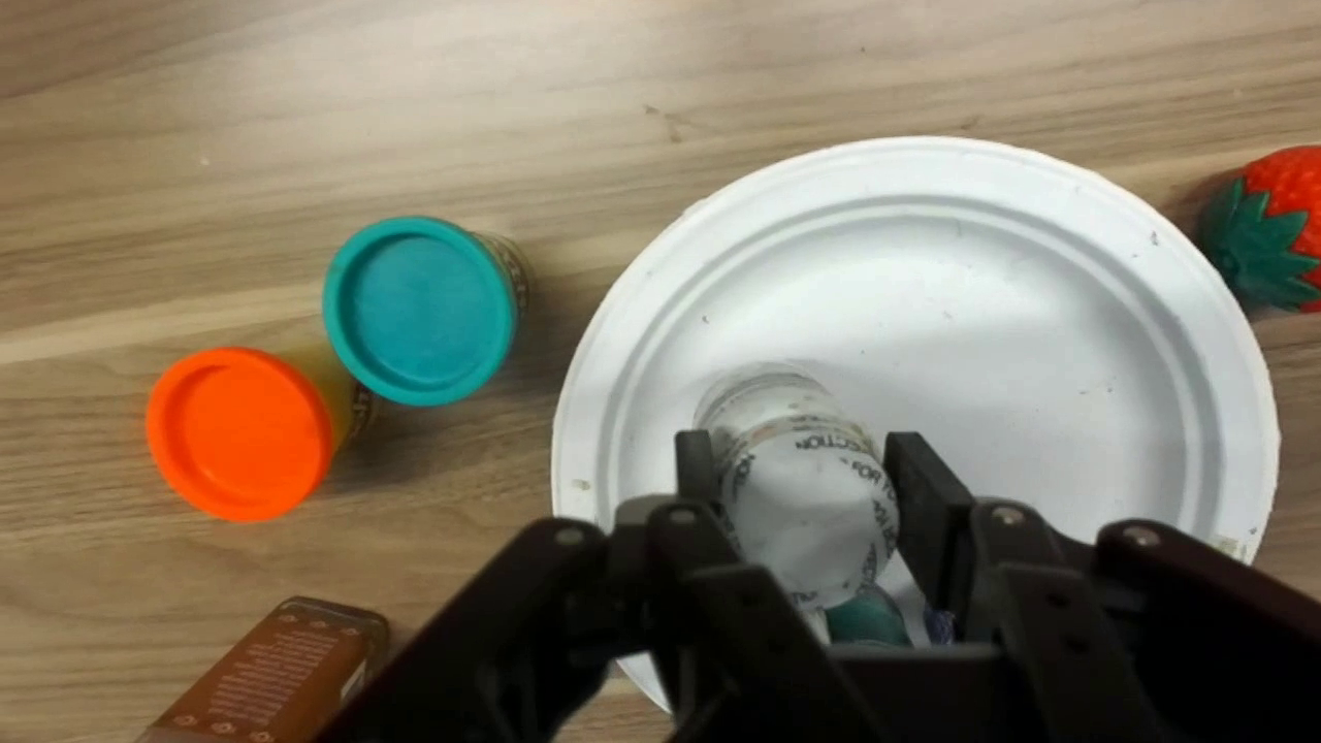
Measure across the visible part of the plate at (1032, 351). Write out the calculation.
Actual size ≈ 19.4 cm
Edges: (589, 323), (1263, 358)
Apparent size = √((1263 - 589)² + (358 - 323)²) = 675 px
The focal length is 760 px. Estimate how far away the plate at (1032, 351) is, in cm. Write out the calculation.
Depth = focal length × actual size / apparent size = 760 × 19.4 / 675 = 21.8 cm
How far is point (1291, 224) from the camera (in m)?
0.19
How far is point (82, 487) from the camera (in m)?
0.28
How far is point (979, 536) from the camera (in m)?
0.12
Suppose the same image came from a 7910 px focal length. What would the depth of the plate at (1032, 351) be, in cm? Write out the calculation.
Depth = focal length × actual size / apparent size = 7910 × 19.4 / 675 = 227.3 cm
